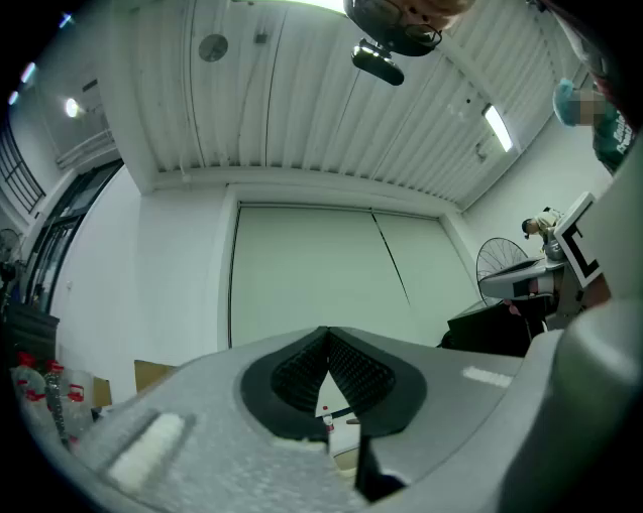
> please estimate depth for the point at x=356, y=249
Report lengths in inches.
Looks like 65.9 in.
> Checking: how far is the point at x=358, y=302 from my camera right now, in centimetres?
It's 136.8 cm away.
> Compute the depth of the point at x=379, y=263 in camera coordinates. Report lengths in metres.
About 1.658 m.
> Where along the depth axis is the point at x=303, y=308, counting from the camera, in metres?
Approximately 1.219 m.
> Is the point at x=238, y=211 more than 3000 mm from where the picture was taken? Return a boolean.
false
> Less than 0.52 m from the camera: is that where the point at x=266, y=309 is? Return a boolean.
false
